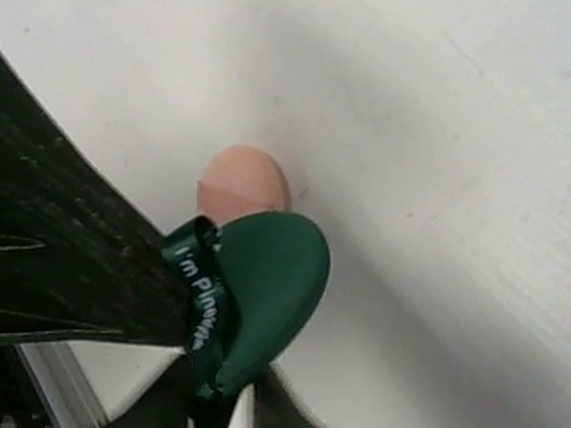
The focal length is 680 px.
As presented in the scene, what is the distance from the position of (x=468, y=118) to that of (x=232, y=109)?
132mm

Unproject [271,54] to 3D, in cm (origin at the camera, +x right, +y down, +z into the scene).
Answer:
(-0.7, -7.6, 33.6)

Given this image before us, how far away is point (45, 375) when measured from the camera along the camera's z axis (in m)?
0.47

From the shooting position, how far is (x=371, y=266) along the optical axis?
0.947 ft

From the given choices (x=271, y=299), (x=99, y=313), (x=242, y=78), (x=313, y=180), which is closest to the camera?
(x=271, y=299)

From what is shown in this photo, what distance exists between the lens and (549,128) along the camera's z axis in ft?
0.80

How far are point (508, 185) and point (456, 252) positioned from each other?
0.03m

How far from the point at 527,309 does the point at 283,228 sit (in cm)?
13.7

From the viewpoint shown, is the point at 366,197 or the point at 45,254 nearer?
the point at 45,254

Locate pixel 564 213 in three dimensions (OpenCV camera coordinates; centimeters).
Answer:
(9.5, 0.0, 23.7)

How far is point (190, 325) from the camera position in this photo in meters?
0.14

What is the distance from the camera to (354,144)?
0.982ft

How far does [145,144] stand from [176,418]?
0.995 feet

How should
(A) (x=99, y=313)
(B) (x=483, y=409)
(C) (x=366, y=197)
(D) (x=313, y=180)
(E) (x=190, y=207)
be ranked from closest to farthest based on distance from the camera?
1. (A) (x=99, y=313)
2. (B) (x=483, y=409)
3. (C) (x=366, y=197)
4. (D) (x=313, y=180)
5. (E) (x=190, y=207)

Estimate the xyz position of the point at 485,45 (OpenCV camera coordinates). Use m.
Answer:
(0.073, -0.061, 0.261)

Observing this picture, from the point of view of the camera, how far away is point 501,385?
0.25 metres

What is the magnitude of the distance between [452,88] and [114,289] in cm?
17.2

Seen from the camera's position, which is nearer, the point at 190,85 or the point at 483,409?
the point at 483,409

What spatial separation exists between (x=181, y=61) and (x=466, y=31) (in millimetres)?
171

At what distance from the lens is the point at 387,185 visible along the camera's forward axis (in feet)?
0.94

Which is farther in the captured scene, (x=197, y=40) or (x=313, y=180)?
(x=197, y=40)

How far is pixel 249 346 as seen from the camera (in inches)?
4.92

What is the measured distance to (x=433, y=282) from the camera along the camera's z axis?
268 millimetres
